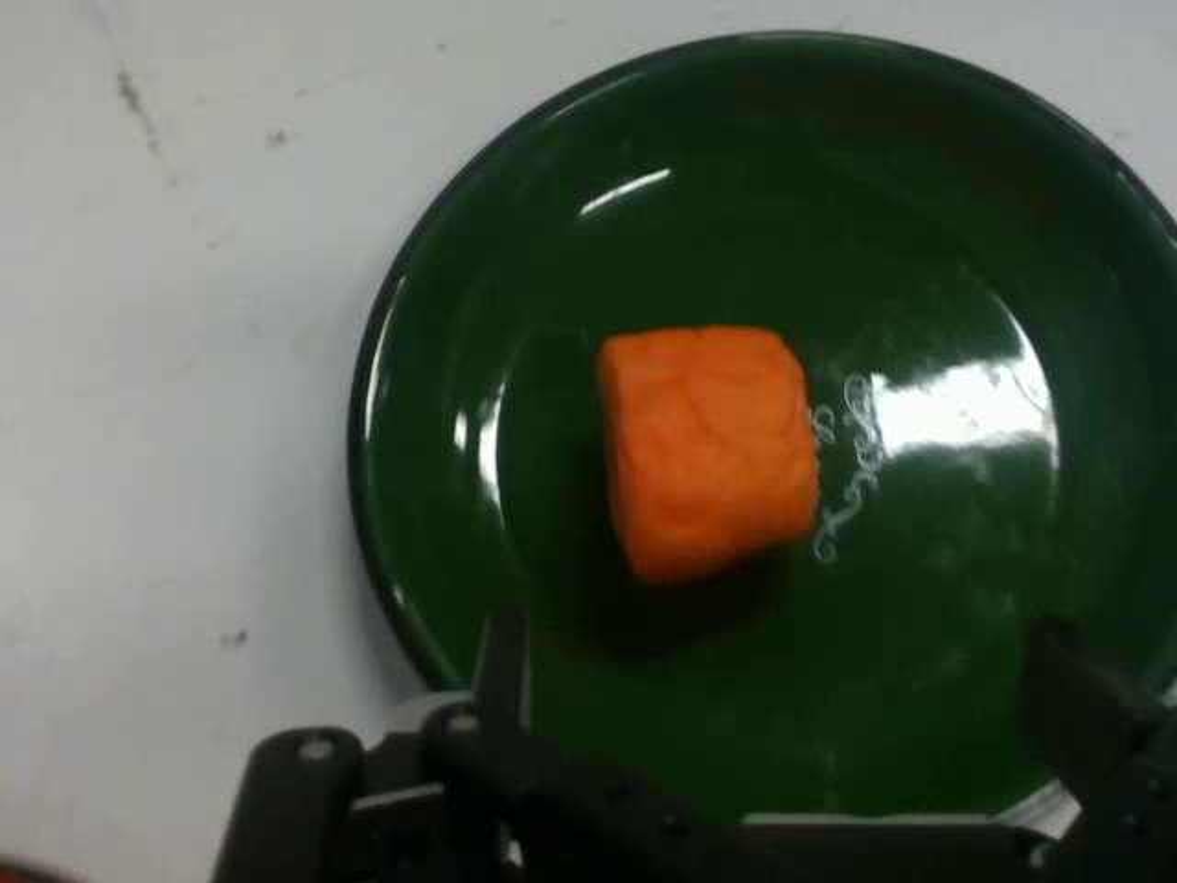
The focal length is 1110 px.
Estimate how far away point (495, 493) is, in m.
0.31
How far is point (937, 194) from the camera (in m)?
0.33
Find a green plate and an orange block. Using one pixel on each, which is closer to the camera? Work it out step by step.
Green plate: pixel (959, 258), depth ~ 32.0 cm
Orange block: pixel (708, 440), depth ~ 25.7 cm
Depths: 25.7 < 32.0
Answer: orange block
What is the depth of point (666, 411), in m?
0.26
